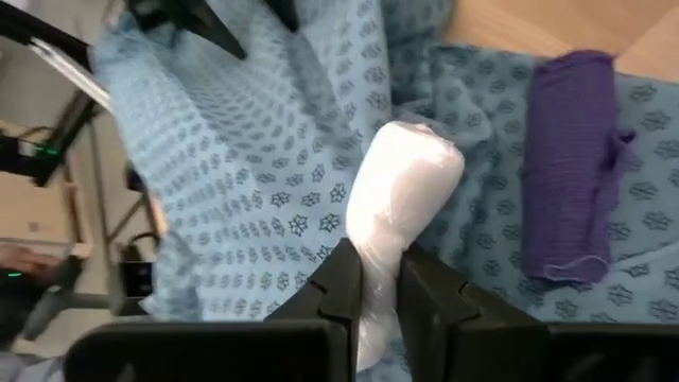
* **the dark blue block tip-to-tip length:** 11.5 centimeters
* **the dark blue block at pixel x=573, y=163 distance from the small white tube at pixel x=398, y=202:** 13.0 centimeters
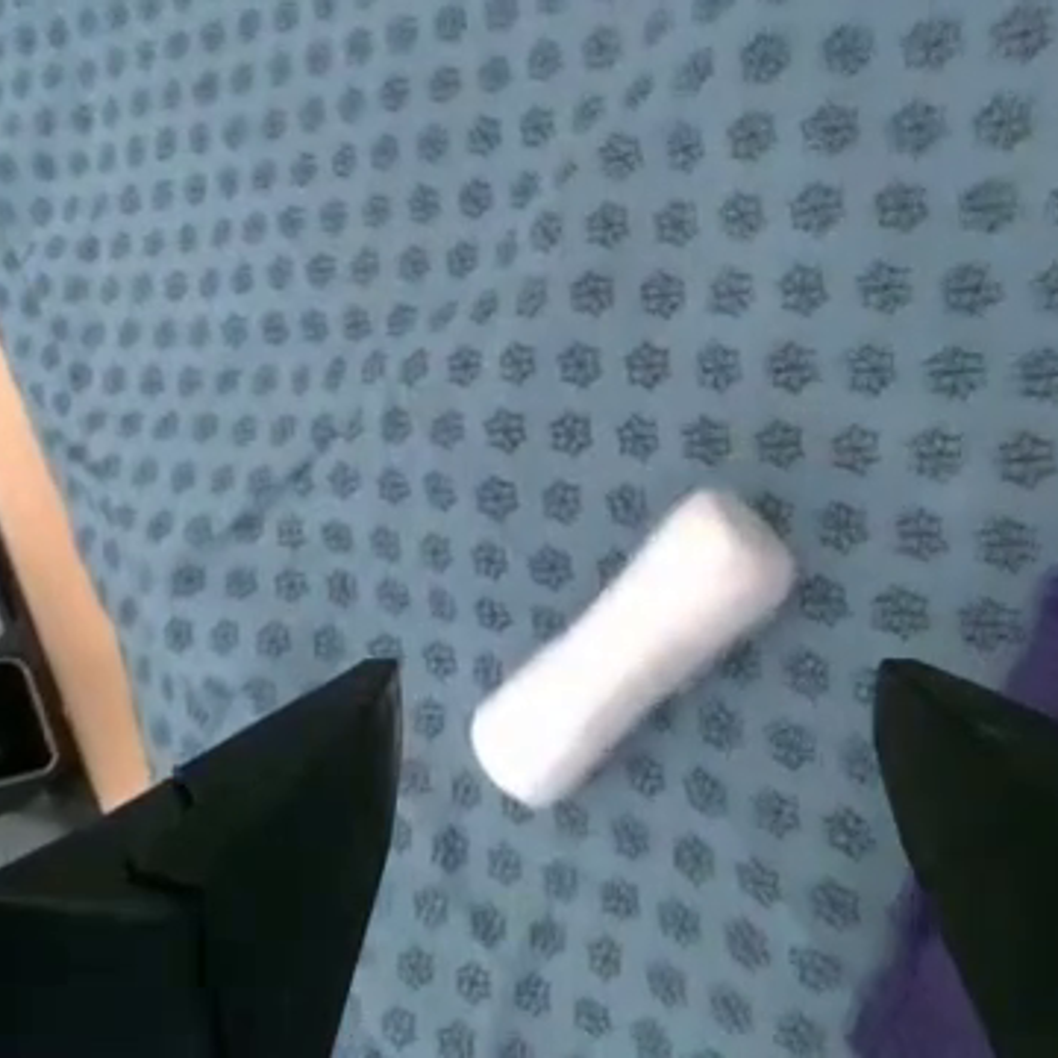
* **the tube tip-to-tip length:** 7.6 centimeters
